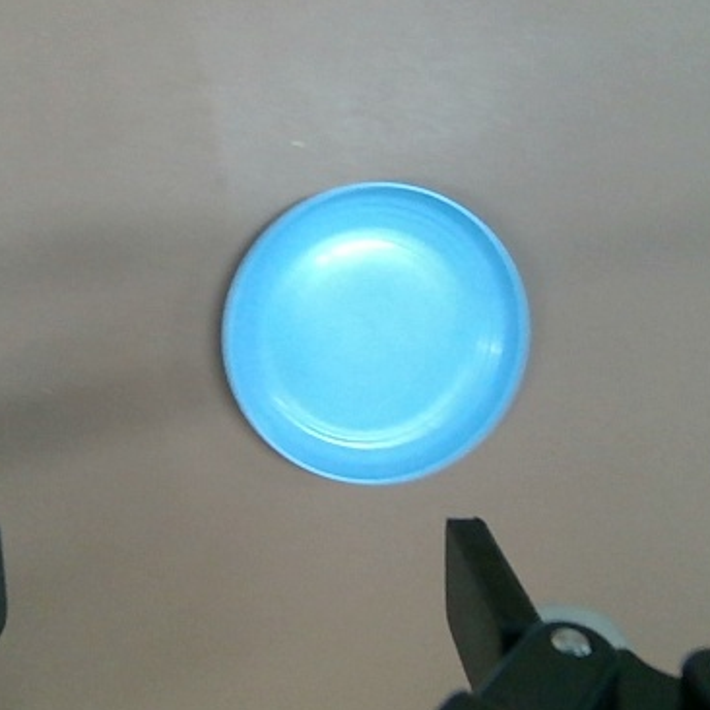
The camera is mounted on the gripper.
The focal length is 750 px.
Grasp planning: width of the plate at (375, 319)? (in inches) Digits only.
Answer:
7.9
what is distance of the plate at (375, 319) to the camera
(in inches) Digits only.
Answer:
19.6
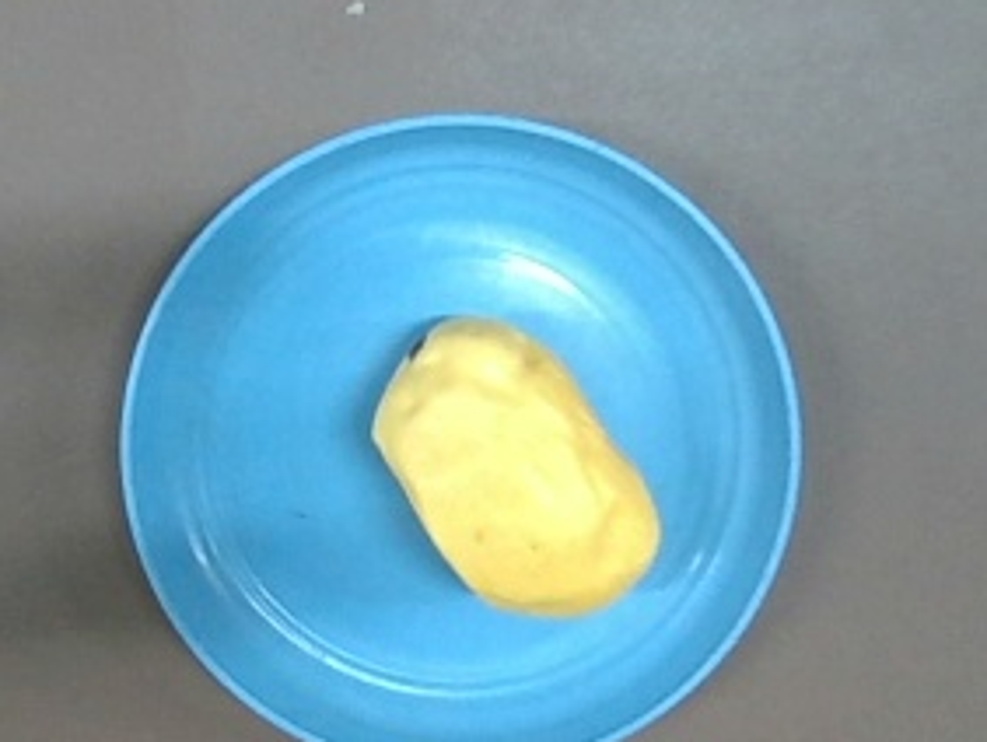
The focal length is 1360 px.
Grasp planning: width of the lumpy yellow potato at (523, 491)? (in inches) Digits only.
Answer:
2.2
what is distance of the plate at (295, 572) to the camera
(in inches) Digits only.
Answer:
16.4
